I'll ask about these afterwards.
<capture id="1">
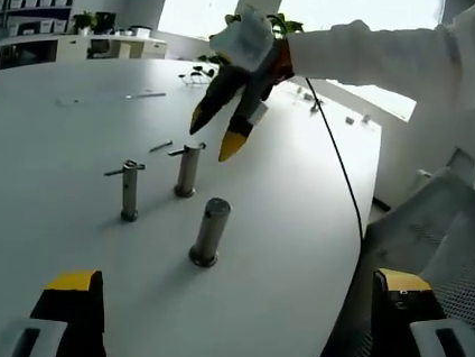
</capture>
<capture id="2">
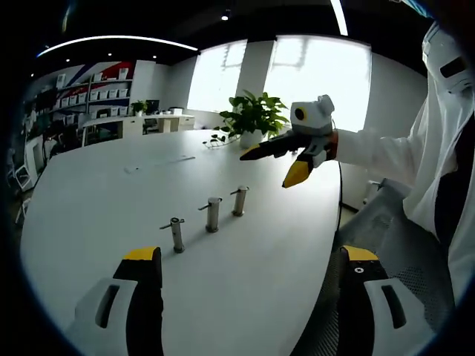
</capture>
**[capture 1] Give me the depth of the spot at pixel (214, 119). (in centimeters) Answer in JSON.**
{"estimate_cm": 53.0}

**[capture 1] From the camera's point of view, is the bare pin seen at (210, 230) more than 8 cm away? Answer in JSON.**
{"estimate": true}

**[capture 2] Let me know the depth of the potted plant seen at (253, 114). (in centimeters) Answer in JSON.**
{"estimate_cm": 83.9}

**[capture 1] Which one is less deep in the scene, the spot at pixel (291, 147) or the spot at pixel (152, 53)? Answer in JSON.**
{"estimate": "spot at pixel (291, 147)"}

